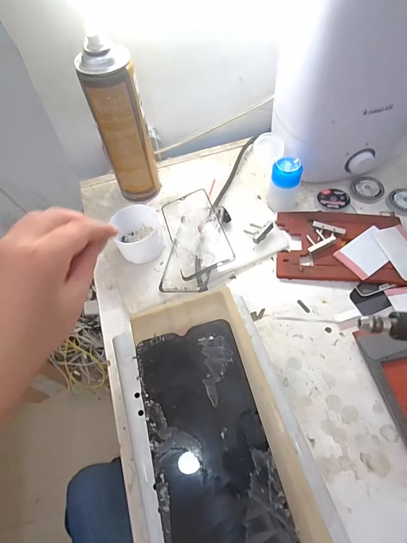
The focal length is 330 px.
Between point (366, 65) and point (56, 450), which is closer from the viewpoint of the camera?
point (366, 65)

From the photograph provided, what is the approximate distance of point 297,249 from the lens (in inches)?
17.86

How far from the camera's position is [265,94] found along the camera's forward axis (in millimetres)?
524

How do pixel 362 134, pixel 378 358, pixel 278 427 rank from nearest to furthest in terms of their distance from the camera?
pixel 278 427, pixel 378 358, pixel 362 134

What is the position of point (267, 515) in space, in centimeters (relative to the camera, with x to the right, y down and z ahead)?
(3.5, 13.4, 18.0)

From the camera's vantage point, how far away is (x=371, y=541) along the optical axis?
28.8cm

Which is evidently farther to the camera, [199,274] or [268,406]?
[199,274]

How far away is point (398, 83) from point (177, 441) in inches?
17.33

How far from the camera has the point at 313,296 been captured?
1.369ft

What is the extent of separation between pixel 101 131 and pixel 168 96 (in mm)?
161

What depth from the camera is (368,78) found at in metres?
0.370

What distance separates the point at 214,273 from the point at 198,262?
1.08 inches

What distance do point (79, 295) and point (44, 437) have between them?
1.013 m

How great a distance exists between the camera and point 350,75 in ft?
1.206

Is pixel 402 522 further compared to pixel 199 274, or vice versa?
pixel 199 274

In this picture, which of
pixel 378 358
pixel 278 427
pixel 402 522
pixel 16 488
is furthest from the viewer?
pixel 16 488

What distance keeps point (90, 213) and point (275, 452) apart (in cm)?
43.4

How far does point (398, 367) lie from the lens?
0.350 metres

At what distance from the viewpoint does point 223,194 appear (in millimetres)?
503

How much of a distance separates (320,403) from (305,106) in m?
0.357

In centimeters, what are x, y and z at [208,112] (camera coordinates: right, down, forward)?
(0.8, -26.4, 54.6)

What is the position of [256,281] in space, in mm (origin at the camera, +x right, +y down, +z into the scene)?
(71, 13, 435)

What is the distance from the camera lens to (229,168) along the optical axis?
0.547 meters
